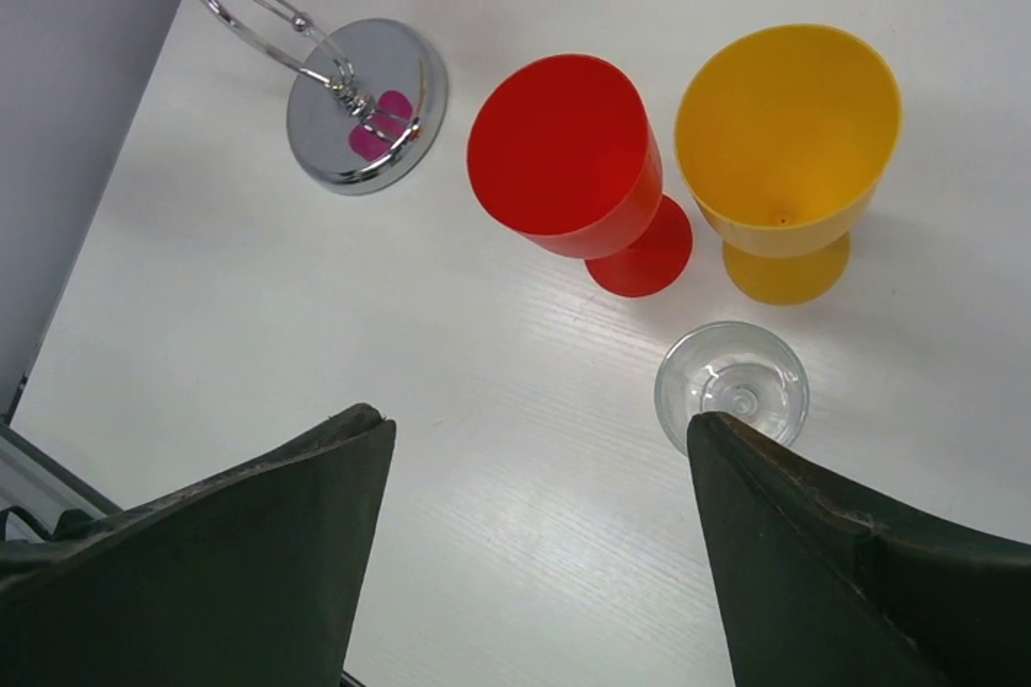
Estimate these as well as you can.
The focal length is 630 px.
If a text caption were centered exactly between the yellow goblet and the red cup, on which side of the caption would the yellow goblet be: left or right? -> right
If the red cup and the yellow goblet got mixed up and traded places, where would the red cup sit relative to the yellow goblet afterward, right or left? -> right
